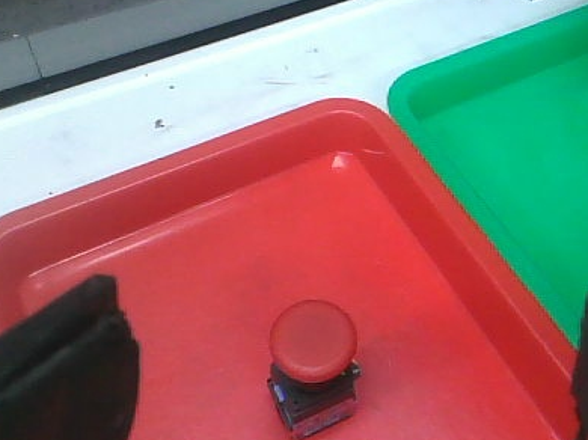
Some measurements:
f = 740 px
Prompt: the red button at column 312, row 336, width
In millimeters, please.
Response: 37 millimetres

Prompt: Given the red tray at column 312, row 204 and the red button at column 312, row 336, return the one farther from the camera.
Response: the red tray

